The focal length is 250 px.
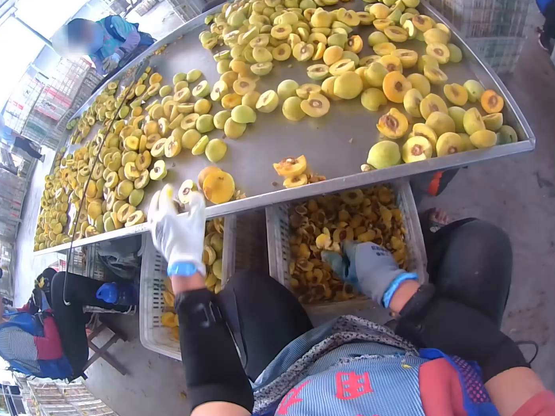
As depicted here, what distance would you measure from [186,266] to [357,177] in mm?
302

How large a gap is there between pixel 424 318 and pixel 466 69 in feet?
1.95

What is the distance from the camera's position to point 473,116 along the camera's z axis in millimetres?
313

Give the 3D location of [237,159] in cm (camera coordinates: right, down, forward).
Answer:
(-9.3, -11.3, 56.0)

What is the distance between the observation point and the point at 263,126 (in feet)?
1.88

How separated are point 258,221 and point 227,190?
329 mm

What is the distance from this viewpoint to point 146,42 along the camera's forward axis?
4.062 ft

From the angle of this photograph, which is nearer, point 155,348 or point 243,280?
point 243,280

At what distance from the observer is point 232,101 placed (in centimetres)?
60.9

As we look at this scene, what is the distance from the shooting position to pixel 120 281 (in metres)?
0.98

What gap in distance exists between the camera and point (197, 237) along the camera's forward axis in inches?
14.70

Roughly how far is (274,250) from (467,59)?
28.02 inches

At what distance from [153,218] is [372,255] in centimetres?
37.4

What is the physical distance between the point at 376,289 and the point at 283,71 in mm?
612

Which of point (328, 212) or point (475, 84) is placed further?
point (328, 212)

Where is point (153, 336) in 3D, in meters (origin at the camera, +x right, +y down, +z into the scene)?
(-0.432, 0.451, 0.691)

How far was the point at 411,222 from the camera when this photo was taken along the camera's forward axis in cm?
50.3

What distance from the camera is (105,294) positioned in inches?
31.40

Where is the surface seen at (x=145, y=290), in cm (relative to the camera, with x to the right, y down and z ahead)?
(-44.9, 28.1, 71.4)

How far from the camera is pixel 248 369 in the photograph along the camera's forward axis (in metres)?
0.39
